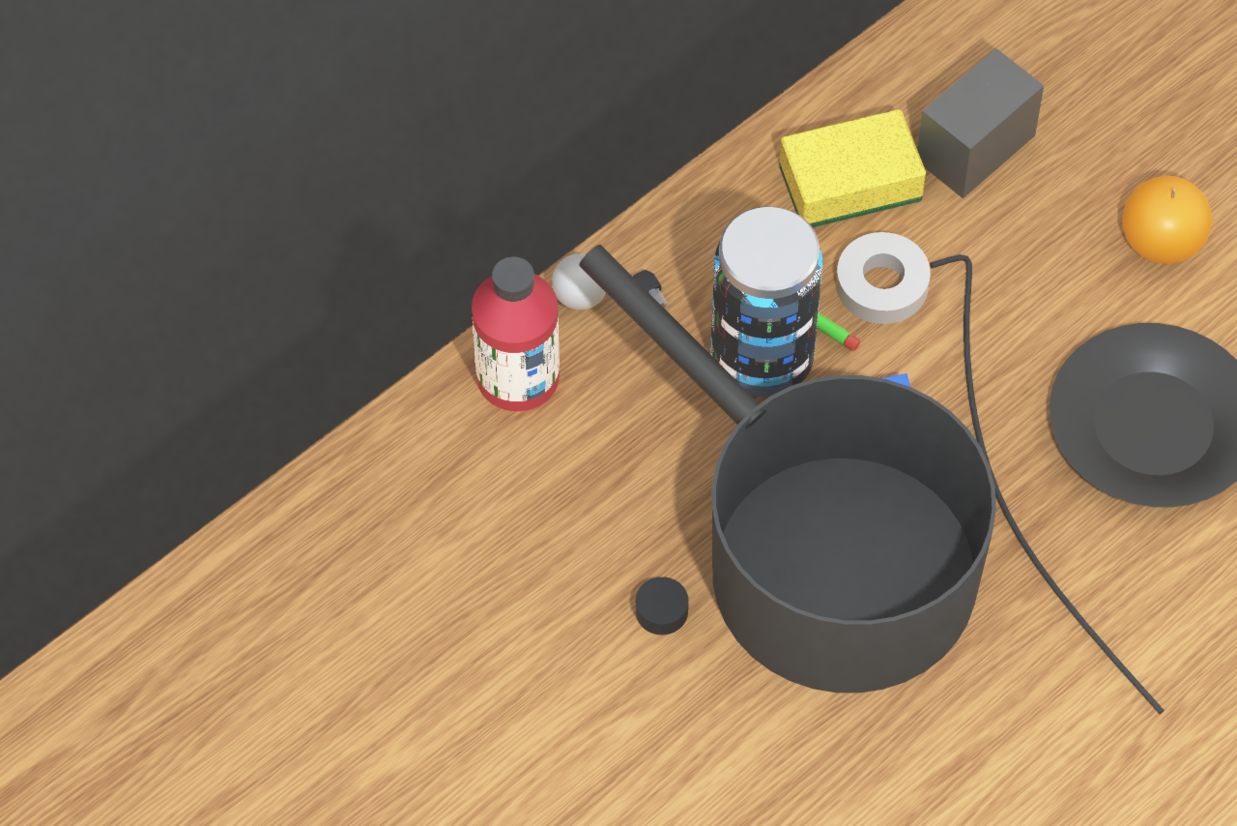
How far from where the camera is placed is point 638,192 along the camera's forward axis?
3471 mm

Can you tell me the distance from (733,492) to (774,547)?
2.08 inches

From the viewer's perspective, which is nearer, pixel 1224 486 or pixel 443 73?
pixel 1224 486

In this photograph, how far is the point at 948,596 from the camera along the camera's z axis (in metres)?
2.487

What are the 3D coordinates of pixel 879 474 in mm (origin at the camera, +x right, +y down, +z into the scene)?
(194, 45, 2661)

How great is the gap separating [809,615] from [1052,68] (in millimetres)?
595

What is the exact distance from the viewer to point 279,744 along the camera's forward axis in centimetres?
255.5

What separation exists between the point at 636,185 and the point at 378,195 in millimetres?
416

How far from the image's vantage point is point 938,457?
2.612 metres

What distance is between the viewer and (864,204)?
276.6 centimetres

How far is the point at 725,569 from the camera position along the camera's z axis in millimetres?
2529

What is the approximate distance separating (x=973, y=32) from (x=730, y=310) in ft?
1.319

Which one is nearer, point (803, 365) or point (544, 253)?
point (803, 365)

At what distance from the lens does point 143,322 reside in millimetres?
2972

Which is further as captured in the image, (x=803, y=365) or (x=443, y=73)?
(x=443, y=73)

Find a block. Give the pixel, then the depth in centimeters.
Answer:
[979,123], 274.1 centimeters

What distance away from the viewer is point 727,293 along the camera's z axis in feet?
8.503

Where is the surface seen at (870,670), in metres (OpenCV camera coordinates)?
(0.178, 0.182, 2.544)
